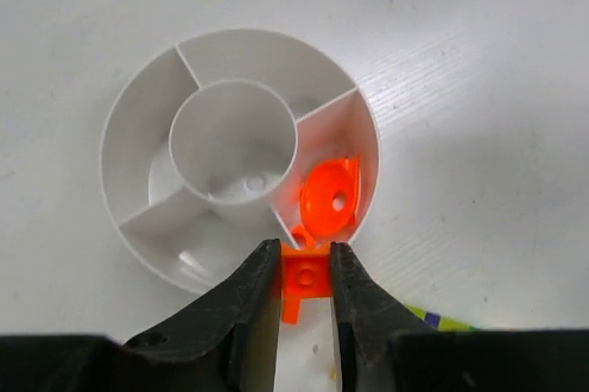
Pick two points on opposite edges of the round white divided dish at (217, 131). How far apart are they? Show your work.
Physical span ≈ 14.7 cm
Edges: (104, 197), (367, 107)
Span in pixels = √((367 − 104)² + (197 − 107)²) = 278 px
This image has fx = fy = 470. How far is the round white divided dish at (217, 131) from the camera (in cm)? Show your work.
Depth = focal length × physical span ÷ span in pixels = 470 × 14.7 ÷ 278 = 24.9 cm
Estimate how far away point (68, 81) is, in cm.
34.9
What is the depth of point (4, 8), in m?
0.358
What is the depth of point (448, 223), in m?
0.336
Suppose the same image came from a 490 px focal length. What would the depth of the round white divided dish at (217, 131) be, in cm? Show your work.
Depth = focal length × physical span ÷ span in pixels = 490 × 14.7 ÷ 278 = 25.9 cm
